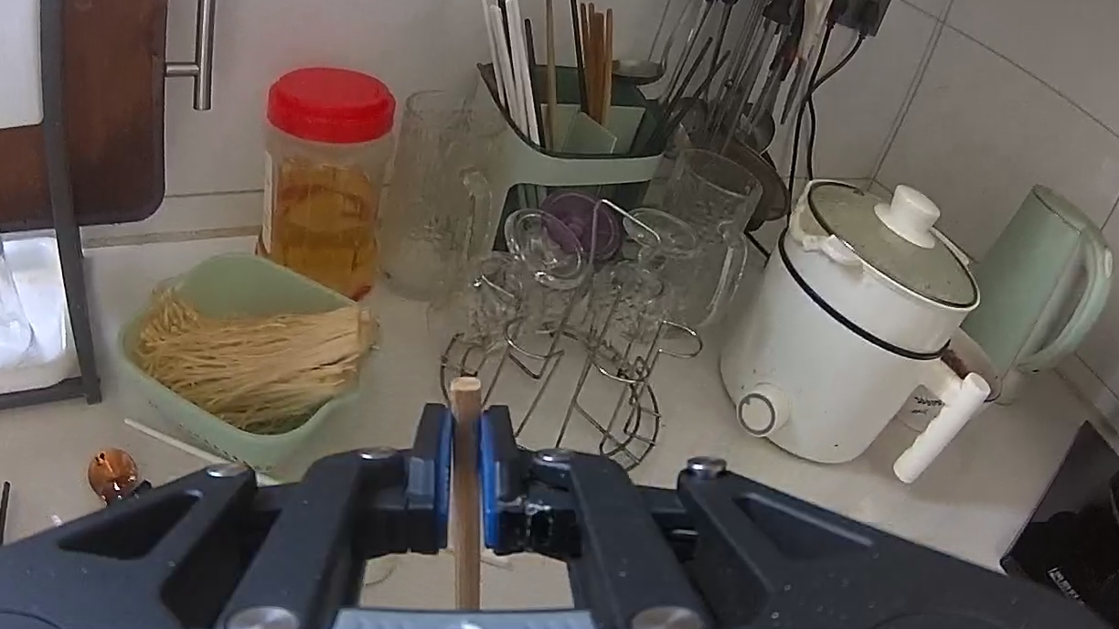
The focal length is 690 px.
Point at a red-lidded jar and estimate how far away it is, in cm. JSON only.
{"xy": [328, 119], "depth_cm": 43.9}
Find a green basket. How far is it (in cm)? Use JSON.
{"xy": [231, 284], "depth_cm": 44.1}
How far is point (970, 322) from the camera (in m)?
0.650
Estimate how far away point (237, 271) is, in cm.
44.4
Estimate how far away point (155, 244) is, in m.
0.538
